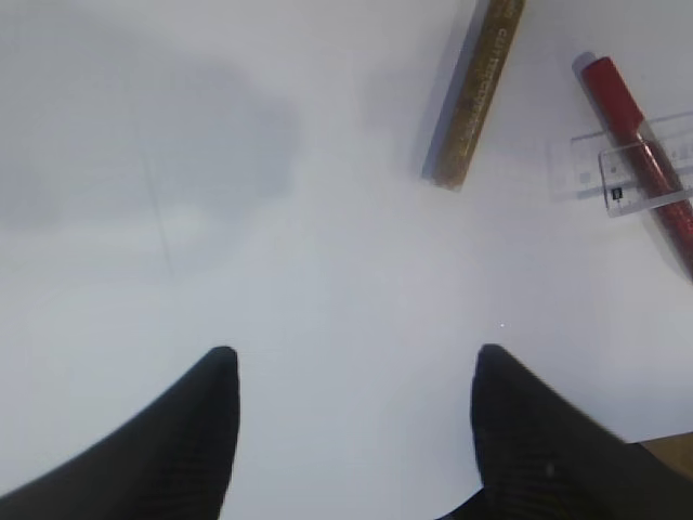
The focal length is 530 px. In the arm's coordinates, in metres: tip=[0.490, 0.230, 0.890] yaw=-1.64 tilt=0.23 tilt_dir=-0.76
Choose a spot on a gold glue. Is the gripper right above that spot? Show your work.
Gold glue: pixel (476, 91)
Going straight down, the gripper lands at: (313, 262)
Offset right in the picture ≈ 0.066 m
Offset up in the picture ≈ 0.074 m
Picture right, in the arm's axes = (cos(yaw), sin(yaw)) = (cos(-1.64), sin(-1.64)) = (-0.069, -0.998)
Picture up, in the arm's axes = (-sin(yaw), cos(yaw)) = (0.998, -0.069)
Move = offset right · picture right + offset up · picture up = 0.066 · (-0.069, -0.998) + 0.074 · (0.998, -0.069) = (0.069, -0.071) m
Goal = tip + move = (0.490, 0.230) + (0.069, -0.071) = (0.559, 0.159) m
Length of the move = √(0.069² + (-0.071)²) = 0.099 m
Lined up (within 0.02 m)? 0.099 ≥ 0.02, so no
